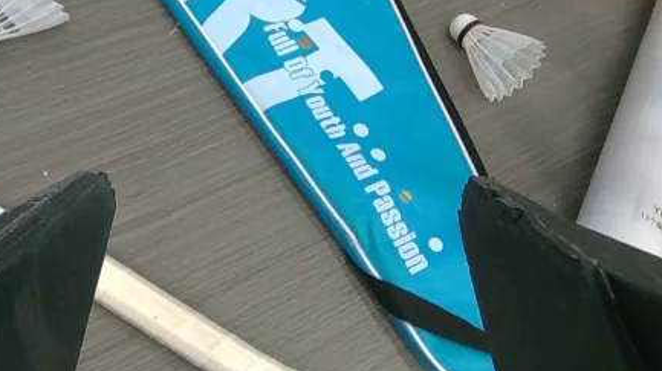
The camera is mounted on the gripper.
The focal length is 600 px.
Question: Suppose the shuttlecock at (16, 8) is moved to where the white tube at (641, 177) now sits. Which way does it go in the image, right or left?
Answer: right

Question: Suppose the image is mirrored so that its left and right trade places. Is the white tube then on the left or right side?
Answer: left

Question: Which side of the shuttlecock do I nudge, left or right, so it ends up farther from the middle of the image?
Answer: right

